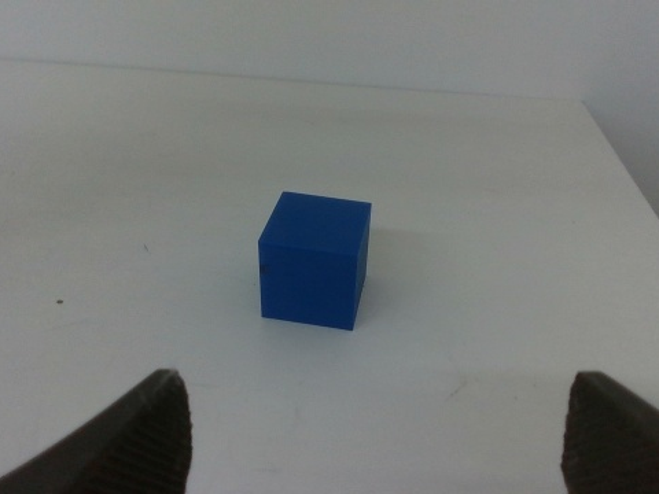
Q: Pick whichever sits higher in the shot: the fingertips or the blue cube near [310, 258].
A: The blue cube near [310, 258] is higher in the shot.
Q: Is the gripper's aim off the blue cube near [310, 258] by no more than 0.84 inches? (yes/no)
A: No
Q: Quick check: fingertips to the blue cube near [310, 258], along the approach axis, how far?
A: I'd say 0.180 meters.
